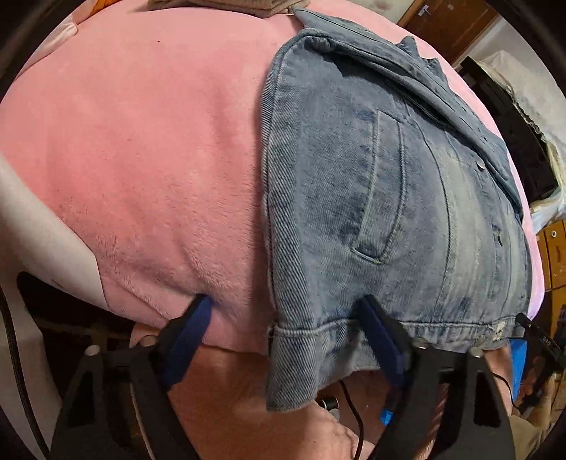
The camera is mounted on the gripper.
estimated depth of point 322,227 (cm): 10.5
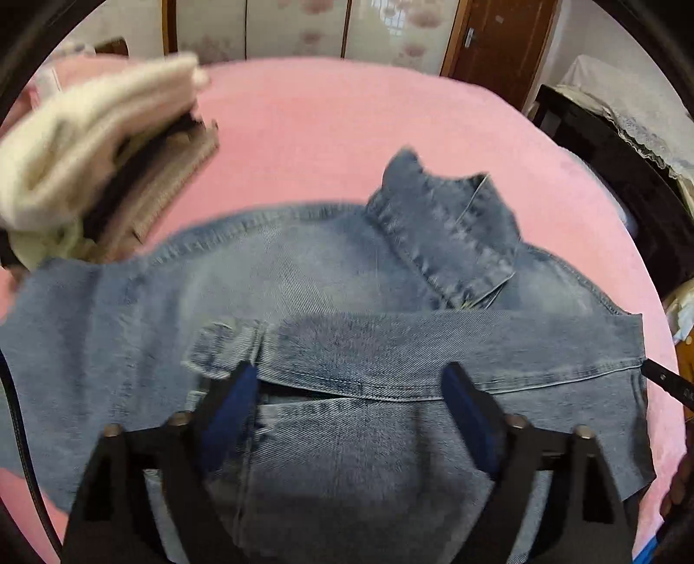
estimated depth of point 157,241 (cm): 20.4
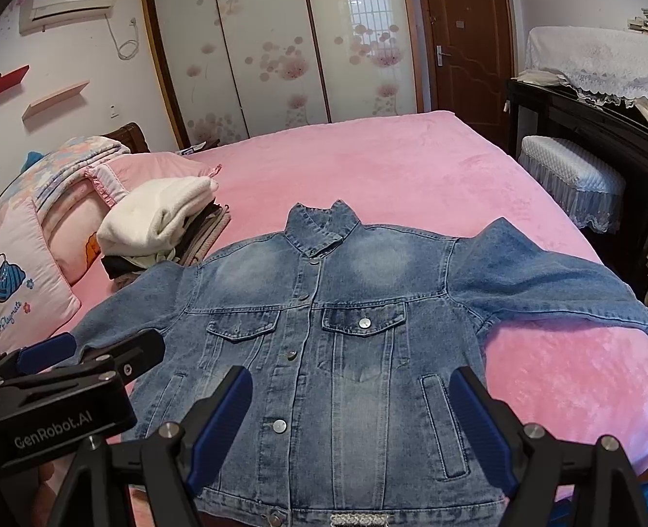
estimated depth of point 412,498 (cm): 22.0
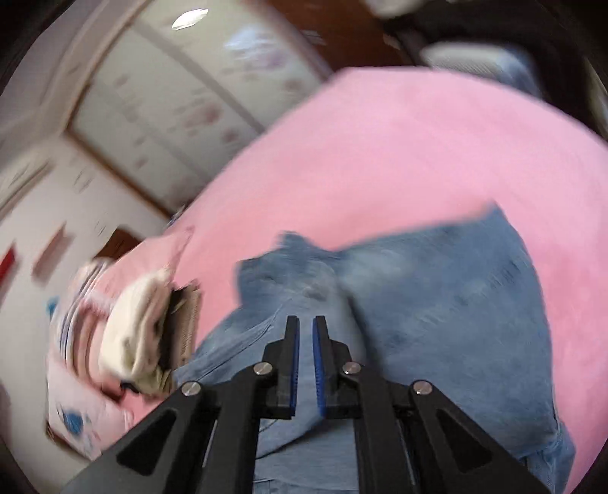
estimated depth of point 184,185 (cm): 202.8
